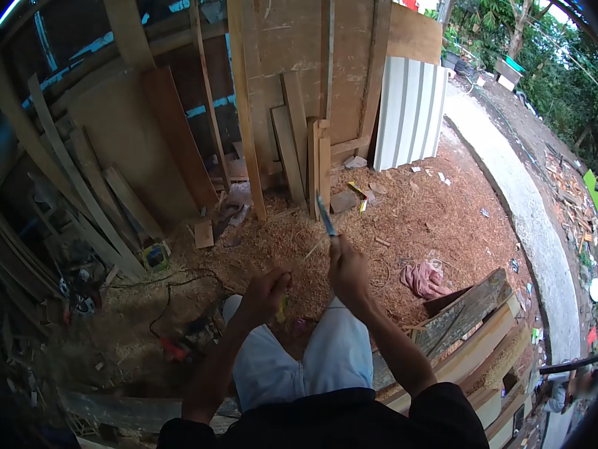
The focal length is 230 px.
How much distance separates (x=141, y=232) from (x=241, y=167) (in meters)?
0.766

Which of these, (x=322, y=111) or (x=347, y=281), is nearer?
(x=347, y=281)

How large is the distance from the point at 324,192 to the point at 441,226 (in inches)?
34.86

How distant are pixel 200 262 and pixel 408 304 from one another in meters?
1.151

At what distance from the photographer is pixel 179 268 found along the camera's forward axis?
1082mm

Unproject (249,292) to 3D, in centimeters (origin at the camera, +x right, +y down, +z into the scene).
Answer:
(-7.8, 10.7, 34.4)

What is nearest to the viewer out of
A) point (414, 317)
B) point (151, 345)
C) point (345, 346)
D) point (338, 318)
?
point (345, 346)

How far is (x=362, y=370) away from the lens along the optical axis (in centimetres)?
46.4

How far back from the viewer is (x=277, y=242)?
123.5 cm

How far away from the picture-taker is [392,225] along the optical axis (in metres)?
1.337

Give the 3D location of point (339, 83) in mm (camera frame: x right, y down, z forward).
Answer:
(221, -743, 1043)

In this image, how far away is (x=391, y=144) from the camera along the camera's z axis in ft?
4.777

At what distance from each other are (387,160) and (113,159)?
1.694m

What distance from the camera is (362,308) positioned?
1.114 feet

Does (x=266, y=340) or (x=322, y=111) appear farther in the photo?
(x=322, y=111)

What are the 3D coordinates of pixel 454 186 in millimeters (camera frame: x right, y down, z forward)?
(1313, -302, 1589)

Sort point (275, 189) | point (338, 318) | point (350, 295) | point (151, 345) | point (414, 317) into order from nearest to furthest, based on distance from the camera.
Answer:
1. point (350, 295)
2. point (338, 318)
3. point (151, 345)
4. point (414, 317)
5. point (275, 189)

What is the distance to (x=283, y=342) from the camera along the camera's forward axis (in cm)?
108.0

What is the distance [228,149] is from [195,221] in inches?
23.68

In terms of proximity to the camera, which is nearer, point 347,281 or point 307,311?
point 347,281

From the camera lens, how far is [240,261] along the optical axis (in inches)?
46.33

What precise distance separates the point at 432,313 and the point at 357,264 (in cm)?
93.0

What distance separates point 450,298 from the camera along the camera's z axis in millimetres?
802
